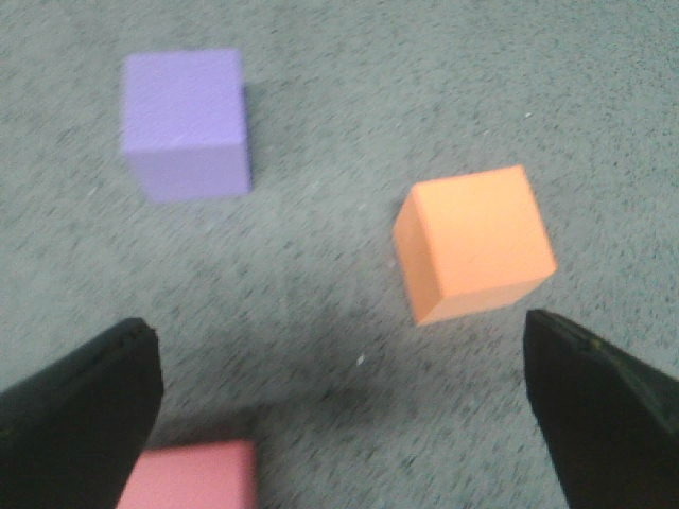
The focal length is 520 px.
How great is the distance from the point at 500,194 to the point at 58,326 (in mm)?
244

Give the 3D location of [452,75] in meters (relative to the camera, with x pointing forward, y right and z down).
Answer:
(0.369, 0.079, -0.110)

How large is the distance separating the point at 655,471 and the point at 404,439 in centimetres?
22.3

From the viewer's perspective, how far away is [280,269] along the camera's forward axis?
304mm

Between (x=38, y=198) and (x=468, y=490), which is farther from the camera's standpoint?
(x=38, y=198)

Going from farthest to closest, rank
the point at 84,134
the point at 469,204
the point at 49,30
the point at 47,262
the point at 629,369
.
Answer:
the point at 49,30, the point at 84,134, the point at 47,262, the point at 469,204, the point at 629,369

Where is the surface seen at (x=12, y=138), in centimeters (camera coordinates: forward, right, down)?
(32.4, -20.3, -5.7)

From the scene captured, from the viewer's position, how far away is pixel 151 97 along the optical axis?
0.272 meters

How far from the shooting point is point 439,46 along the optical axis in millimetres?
379

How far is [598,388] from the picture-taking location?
0.078 m

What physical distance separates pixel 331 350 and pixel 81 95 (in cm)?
22.9

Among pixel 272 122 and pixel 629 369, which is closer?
pixel 629 369

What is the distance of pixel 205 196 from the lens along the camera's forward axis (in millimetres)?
315

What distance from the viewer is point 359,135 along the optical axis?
1.130ft

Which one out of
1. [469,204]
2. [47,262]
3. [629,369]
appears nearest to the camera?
[629,369]

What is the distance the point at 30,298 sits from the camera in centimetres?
28.7

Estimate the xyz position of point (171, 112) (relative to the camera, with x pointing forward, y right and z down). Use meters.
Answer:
(0.269, -0.087, -0.061)

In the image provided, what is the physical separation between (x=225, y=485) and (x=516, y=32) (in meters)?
0.355

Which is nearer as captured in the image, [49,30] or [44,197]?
[44,197]

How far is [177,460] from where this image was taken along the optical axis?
20.6 centimetres

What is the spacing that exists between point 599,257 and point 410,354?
13.6 centimetres

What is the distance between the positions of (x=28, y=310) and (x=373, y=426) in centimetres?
19.7

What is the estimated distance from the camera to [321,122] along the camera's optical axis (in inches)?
13.61
